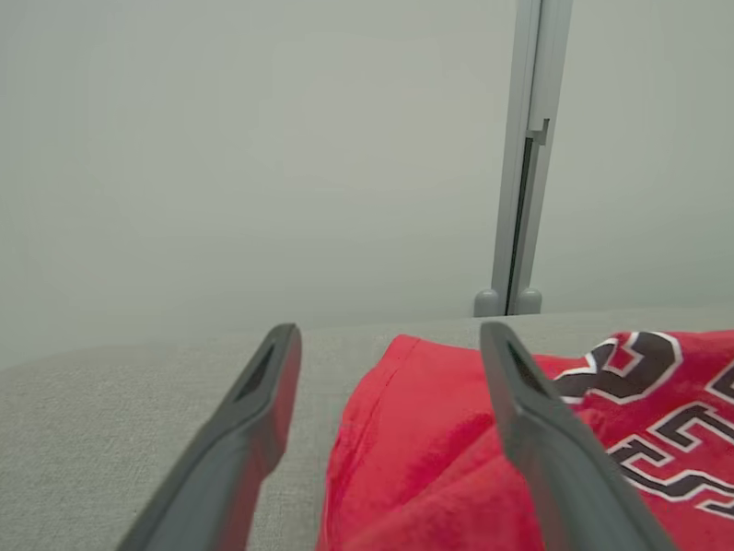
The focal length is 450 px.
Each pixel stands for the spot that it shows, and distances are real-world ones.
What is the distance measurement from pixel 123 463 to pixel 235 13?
53.3 cm

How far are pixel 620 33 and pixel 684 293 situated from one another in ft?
1.454

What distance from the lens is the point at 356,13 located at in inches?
22.83

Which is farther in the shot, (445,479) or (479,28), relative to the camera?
(479,28)

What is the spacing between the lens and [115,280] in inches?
28.36

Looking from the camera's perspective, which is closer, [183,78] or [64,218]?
[183,78]

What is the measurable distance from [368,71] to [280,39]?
0.116 metres

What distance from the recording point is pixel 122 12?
57.7 cm

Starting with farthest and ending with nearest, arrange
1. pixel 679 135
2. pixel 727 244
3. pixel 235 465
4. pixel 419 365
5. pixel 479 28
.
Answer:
pixel 727 244
pixel 679 135
pixel 479 28
pixel 419 365
pixel 235 465

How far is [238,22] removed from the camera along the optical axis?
0.583m

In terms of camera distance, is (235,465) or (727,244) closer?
(235,465)

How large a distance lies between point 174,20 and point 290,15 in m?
0.141

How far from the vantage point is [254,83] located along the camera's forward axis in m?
0.612

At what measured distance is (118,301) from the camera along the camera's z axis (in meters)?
0.735

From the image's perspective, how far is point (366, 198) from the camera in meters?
0.676

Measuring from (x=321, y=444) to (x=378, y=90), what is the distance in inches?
19.44

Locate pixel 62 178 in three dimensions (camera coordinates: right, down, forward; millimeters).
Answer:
(-420, -134, 656)

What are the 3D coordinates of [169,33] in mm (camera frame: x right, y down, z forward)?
(-242, -298, 587)

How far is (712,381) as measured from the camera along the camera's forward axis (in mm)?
201

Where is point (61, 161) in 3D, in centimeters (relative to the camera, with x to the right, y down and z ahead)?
(-41.5, -15.4, 64.7)

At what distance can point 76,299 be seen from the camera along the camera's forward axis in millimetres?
732

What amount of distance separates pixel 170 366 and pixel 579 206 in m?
0.605

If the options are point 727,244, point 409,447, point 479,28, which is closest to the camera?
point 409,447
